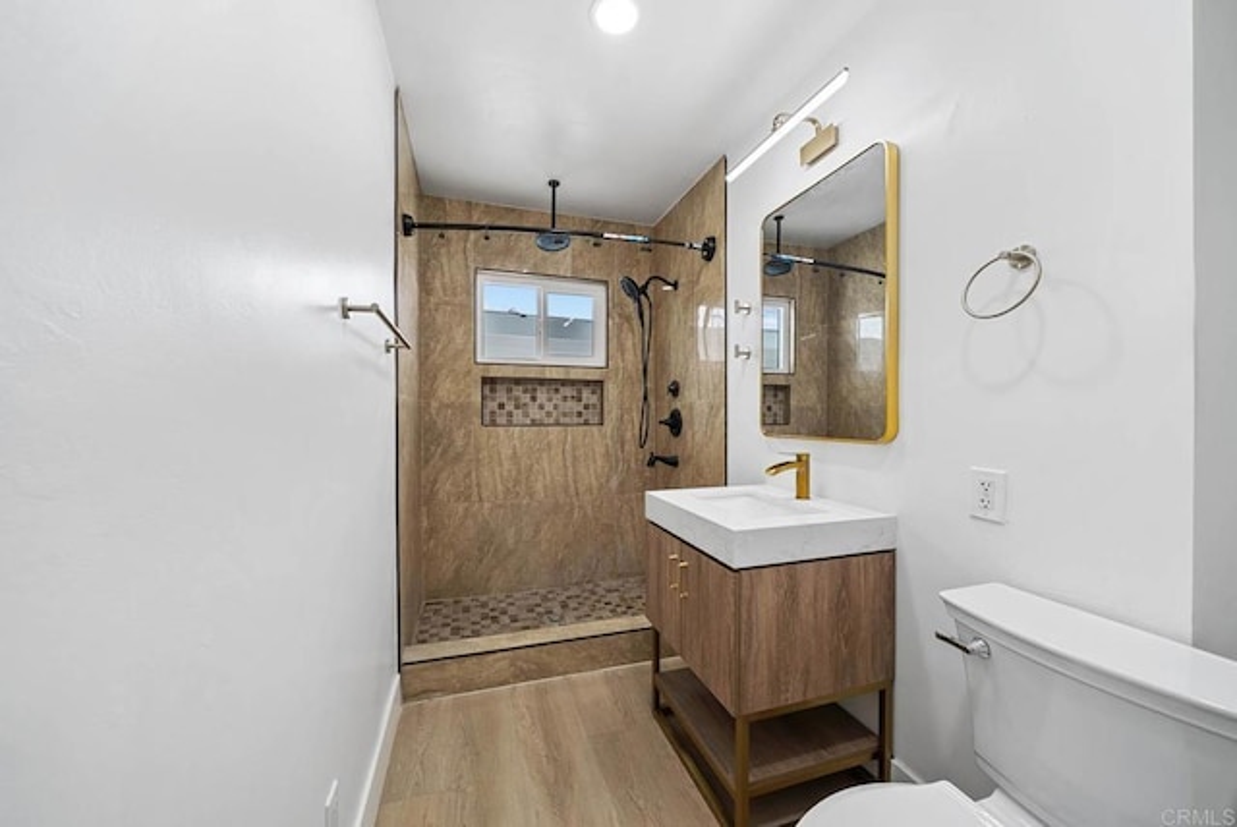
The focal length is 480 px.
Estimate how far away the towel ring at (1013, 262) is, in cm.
107.6
